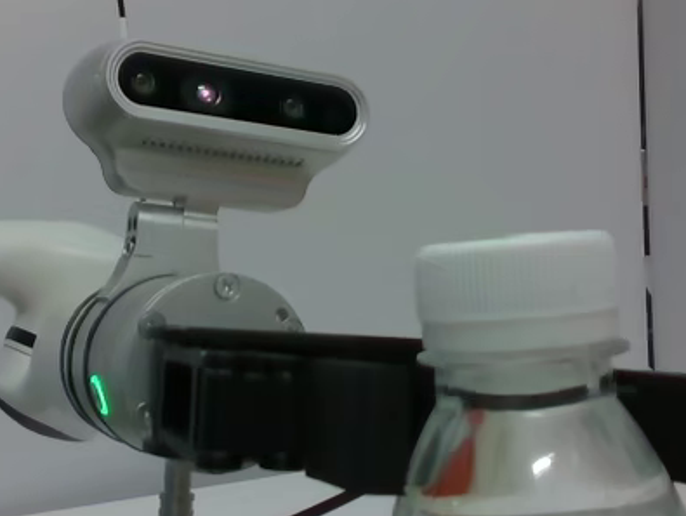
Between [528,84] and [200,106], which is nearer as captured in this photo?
[200,106]

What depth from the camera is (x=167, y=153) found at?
0.323 metres

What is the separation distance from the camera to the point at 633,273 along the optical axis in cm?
89.2

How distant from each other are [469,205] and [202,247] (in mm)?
526

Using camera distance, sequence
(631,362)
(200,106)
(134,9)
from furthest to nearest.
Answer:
(631,362), (134,9), (200,106)

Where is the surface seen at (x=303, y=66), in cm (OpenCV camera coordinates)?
(-3.1, -14.6, 81.0)

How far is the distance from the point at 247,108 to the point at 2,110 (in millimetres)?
496

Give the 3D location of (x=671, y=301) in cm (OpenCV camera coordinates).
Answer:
(26.4, 3.5, 86.4)

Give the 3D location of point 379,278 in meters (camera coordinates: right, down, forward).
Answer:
(0.029, 0.017, 0.843)

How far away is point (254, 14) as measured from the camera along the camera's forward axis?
799 millimetres

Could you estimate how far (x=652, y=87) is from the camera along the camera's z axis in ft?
2.838

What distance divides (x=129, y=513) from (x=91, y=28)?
1.169 feet

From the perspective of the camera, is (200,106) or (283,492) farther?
(283,492)

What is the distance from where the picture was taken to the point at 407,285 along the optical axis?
847mm

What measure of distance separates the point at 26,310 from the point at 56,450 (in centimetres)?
41.9

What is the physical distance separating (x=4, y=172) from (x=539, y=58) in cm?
42.5

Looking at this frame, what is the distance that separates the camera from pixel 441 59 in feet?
2.741

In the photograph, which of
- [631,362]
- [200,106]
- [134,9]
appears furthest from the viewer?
[631,362]

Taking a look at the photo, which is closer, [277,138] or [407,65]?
[277,138]

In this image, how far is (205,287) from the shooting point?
1.036ft

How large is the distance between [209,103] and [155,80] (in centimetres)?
1.7

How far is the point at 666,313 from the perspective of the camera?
0.872 m

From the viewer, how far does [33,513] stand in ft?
2.580
